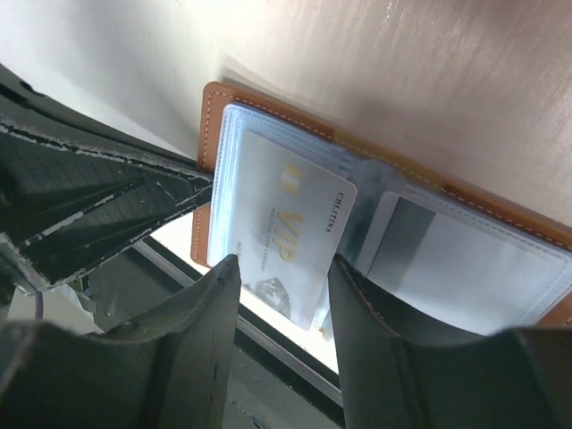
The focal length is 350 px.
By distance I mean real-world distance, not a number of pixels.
distance from pixel x=450, y=102 to pixel x=102, y=131? Tell me briefly.

Around 0.130 metres, point to point.

Tell me whether pixel x=245, y=290 is closer to the camera than pixel x=37, y=97.

no

Out of pixel x=323, y=307 and pixel x=450, y=102, which is closer in? Answer in a sentence.

Pixel x=450, y=102 is nearer.

I'd like the distance from the camera to pixel x=102, y=131. Tell me briefly.

0.141 metres or so.

What distance is pixel x=105, y=200 from the camera at? Tell me briefly.

Approximately 0.139 metres.

